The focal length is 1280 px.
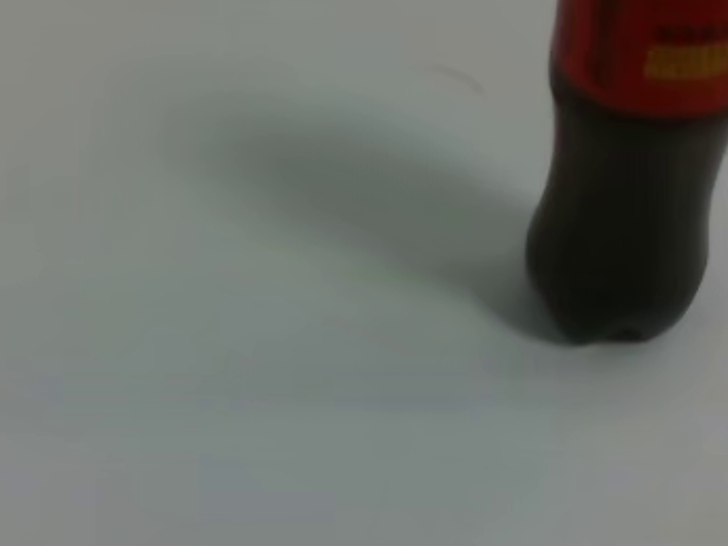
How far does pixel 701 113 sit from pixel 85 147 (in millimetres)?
263

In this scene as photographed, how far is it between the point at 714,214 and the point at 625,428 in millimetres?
109

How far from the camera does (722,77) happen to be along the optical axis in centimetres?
34.8

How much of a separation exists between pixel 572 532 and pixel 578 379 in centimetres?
6.0

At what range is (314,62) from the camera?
55.9 cm

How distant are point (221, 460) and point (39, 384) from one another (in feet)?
0.237

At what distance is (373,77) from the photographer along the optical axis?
0.550m

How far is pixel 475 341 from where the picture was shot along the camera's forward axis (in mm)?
448

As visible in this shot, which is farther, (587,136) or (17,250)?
(17,250)

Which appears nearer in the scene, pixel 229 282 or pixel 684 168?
pixel 684 168

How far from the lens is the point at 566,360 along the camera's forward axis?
0.442 metres

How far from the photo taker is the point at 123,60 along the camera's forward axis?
56.1 cm

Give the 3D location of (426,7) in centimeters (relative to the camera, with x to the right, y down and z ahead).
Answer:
(2.8, -11.9, 58.4)

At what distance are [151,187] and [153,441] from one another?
0.406 ft

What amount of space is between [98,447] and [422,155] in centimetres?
18.0

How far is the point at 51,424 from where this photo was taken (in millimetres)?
427

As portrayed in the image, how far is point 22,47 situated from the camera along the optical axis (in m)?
0.567

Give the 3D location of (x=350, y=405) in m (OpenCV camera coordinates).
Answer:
(-0.005, 0.044, 0.429)

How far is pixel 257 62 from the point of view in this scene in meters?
0.559

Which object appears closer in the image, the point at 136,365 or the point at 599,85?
the point at 599,85

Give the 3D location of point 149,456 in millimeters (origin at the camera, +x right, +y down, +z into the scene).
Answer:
(-70, 60, 417)
